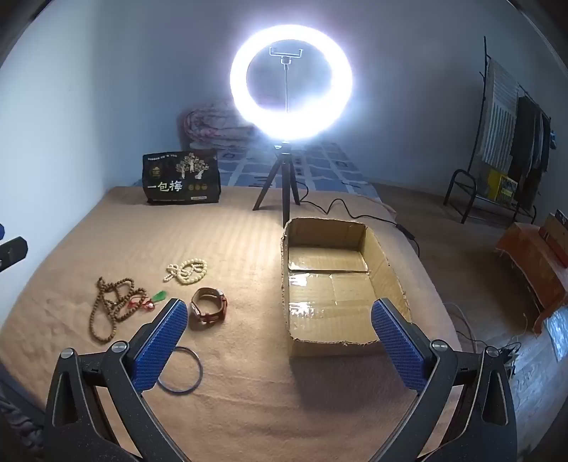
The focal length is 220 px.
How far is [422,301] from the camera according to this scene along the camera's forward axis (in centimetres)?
34.4

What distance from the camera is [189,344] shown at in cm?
26.5

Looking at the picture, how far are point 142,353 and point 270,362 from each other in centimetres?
23.3

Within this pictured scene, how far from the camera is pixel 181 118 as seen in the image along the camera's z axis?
1.074 m

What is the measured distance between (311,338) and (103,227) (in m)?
0.598

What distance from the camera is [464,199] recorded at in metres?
1.620

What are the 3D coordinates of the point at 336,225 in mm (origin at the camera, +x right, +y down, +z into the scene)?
(116, -21, 435)

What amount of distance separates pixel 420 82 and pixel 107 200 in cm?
222.3

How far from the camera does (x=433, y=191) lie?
5.715ft

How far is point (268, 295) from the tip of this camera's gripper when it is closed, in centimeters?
22.8

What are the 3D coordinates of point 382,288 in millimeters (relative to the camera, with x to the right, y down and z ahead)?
(174, 88, 335)

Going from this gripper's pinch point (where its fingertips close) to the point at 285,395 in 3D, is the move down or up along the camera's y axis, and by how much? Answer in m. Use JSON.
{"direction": "down", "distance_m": 0.159}

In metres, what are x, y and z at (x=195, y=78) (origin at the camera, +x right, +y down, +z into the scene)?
(-0.557, -1.047, 1.089)

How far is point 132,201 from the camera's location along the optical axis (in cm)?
59.3

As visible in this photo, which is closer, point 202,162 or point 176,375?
point 176,375

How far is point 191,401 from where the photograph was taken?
0.196 m

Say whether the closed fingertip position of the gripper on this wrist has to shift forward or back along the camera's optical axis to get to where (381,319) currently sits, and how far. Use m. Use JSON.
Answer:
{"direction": "back", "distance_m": 0.037}

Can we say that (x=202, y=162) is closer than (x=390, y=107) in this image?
Yes

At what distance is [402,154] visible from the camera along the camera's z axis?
1.609 metres

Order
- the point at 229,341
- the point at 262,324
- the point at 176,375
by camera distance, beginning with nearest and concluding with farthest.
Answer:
the point at 176,375 < the point at 229,341 < the point at 262,324

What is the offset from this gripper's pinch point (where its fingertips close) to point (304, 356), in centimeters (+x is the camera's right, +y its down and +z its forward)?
(3.3, 12.6, 13.3)

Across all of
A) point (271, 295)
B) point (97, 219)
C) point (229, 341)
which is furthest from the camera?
point (97, 219)

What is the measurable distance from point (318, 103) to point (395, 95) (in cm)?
154.9

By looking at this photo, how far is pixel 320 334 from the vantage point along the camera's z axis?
0.286 metres

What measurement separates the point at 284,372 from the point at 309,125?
45.7 centimetres

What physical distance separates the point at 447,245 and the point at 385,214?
0.858 metres

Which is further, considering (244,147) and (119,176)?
(244,147)
